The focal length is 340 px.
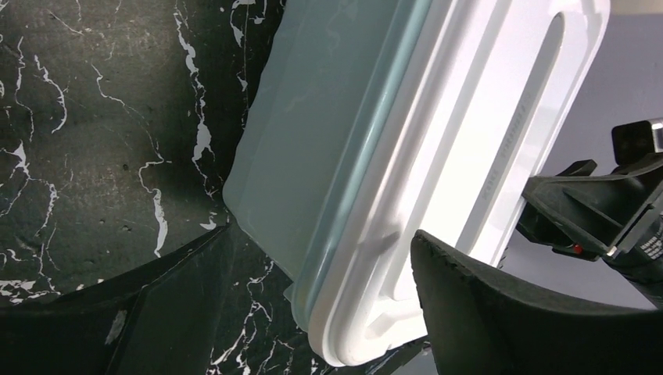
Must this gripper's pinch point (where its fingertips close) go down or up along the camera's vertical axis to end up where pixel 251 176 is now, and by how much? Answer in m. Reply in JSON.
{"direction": "up", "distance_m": 0.027}

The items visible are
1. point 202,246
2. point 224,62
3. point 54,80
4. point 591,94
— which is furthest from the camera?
point 591,94

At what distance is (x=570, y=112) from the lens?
2.239ft

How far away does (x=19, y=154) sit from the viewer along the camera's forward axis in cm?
18.2

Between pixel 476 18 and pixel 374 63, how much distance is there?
0.041 metres

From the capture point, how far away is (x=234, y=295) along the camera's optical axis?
0.314m

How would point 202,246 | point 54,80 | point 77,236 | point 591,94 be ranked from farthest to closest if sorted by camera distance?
point 591,94, point 77,236, point 54,80, point 202,246

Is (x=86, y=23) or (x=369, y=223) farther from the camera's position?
(x=86, y=23)

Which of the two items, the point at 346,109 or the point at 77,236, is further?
the point at 77,236

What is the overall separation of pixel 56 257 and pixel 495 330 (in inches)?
9.68

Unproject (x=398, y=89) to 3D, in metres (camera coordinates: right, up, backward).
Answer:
(0.029, 0.040, -0.133)

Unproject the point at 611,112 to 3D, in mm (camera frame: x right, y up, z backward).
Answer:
(546, 150, -636)

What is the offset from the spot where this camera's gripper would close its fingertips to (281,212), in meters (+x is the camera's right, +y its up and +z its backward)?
(-0.022, 0.006, -0.036)

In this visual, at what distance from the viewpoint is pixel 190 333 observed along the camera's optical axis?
9.8 cm

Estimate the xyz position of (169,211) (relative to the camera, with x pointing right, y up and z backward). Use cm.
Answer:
(-11.5, -1.5, -24.7)

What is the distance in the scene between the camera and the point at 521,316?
62mm

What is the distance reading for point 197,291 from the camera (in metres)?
0.103

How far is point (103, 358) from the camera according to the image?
0.201ft

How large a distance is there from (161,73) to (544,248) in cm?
87.0

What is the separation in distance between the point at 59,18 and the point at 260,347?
0.326m

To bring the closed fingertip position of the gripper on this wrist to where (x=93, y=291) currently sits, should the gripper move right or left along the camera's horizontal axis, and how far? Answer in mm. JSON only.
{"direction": "left", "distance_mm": 50}

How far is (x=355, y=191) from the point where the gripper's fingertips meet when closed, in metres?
0.025

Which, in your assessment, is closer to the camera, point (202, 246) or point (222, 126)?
point (202, 246)

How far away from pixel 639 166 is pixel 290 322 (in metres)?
0.359

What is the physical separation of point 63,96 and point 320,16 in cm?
15.0

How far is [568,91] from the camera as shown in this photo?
0.803 ft

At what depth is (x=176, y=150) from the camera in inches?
9.32
